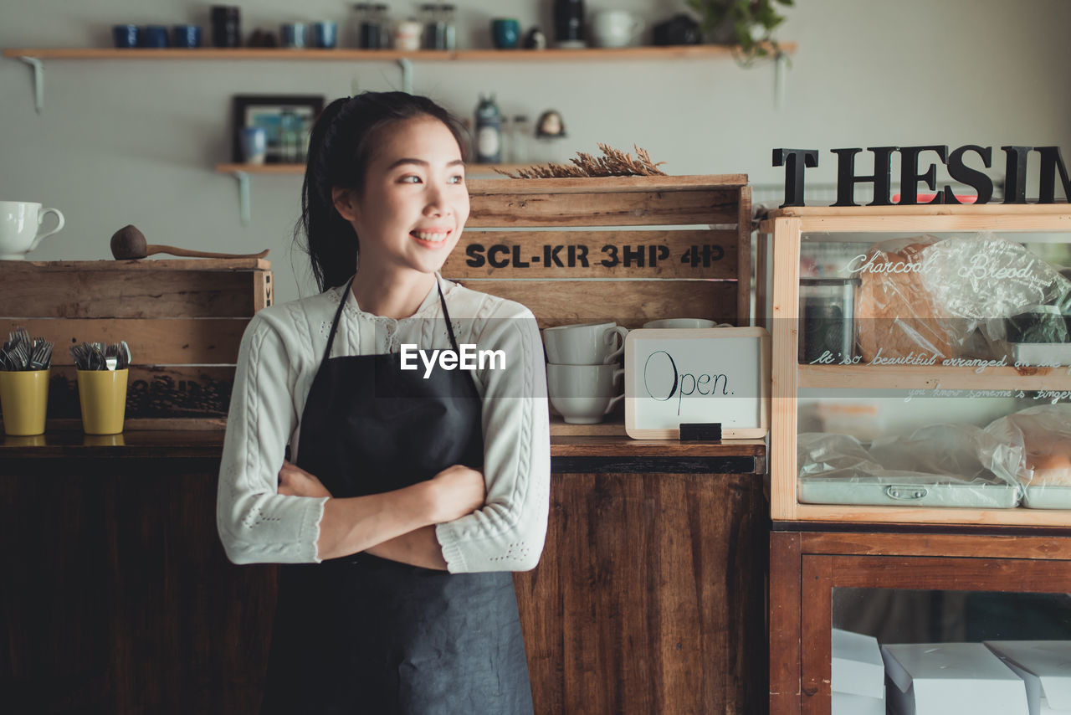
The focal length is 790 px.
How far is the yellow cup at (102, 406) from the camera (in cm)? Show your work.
Edge pixels: (102, 370), (102, 435)
Physical size across the view ≈ 12.6 cm
Size in the image = 435 - 370 = 65 px
Depth = focal length × physical size / size in the image = 790 × 12.6 / 65 = 153.1 cm
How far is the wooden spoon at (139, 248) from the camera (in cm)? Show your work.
Edge pixels: (111, 250), (270, 250)
Physical size across the view ≈ 32.9 cm
Size in the image = 270 - 111 = 159 px
Depth = focal length × physical size / size in the image = 790 × 32.9 / 159 = 163.5 cm
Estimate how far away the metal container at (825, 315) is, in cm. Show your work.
Edge pixels: (829, 277), (829, 364)
Physical size across the view ≈ 14.9 cm
Size in the image = 364 - 277 = 87 px
Depth = focal length × physical size / size in the image = 790 × 14.9 / 87 = 135.3 cm
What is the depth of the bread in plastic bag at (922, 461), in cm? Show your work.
Edge pixels: (797, 482), (1019, 487)
Physical size across the view ≈ 39.1 cm
Size in the image = √((1019 - 797)² + (487 - 482)²) = 222 px
Depth = focal length × physical size / size in the image = 790 × 39.1 / 222 = 139.1 cm
